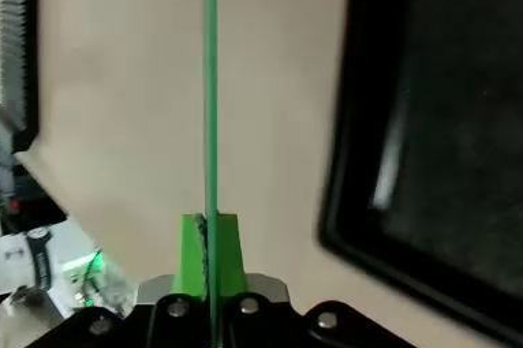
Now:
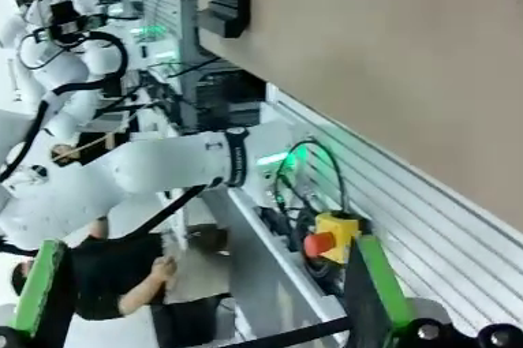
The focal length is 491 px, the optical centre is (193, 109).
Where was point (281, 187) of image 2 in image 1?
[91, 290]
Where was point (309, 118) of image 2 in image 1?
hidden
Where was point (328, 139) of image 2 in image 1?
hidden
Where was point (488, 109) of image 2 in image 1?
hidden
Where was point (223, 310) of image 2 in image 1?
out of view
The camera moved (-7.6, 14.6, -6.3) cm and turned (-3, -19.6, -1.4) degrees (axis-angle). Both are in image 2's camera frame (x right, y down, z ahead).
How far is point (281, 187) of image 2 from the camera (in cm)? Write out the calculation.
In image 1: (91, 290)
Lens distortion: too large to triangulate
Depth by eye ≈ 103.3 cm
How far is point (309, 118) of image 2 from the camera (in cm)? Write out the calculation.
In image 1: hidden, so can't triangulate
Depth by eye ≈ 97.4 cm
